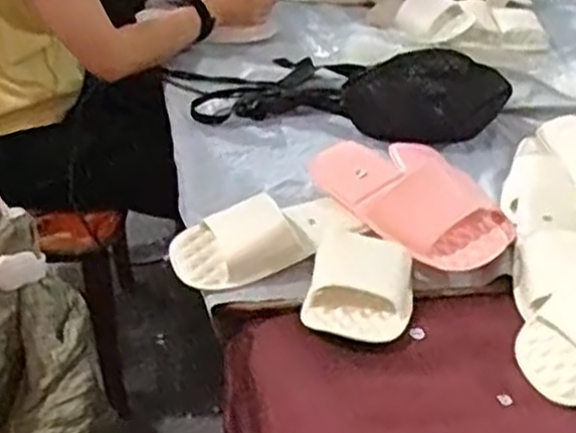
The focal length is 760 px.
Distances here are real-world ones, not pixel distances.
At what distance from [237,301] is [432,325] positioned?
0.193m

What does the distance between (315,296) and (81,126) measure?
677mm

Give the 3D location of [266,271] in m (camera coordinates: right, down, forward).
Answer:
(-0.022, 0.056, 0.780)

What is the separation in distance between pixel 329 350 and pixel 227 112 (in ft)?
1.482

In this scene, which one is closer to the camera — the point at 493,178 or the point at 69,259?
the point at 493,178

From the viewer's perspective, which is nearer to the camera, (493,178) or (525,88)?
(493,178)

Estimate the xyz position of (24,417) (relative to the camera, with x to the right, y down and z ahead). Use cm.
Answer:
(-26.9, 20.5, 77.8)

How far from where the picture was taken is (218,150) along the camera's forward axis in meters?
0.964

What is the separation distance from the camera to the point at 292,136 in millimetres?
1042

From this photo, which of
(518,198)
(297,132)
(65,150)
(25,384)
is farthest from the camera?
(65,150)

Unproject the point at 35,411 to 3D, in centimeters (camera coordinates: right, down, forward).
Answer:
(-25.8, 19.9, 77.9)

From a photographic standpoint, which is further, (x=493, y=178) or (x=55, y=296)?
(x=493, y=178)

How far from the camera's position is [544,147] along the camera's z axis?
3.302 feet

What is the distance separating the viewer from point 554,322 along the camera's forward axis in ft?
2.301

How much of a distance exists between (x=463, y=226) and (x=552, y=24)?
0.863 metres

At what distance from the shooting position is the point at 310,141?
1042 mm

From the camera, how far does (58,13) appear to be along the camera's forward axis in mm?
1094

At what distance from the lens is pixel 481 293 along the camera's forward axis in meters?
0.800

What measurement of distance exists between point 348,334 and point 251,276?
12.5 cm

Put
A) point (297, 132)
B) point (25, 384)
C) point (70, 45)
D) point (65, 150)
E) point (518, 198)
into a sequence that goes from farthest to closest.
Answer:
1. point (65, 150)
2. point (70, 45)
3. point (297, 132)
4. point (518, 198)
5. point (25, 384)

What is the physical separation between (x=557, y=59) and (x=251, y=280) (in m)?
0.792

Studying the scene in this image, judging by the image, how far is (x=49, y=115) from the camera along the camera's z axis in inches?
48.17

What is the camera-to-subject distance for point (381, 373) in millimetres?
689
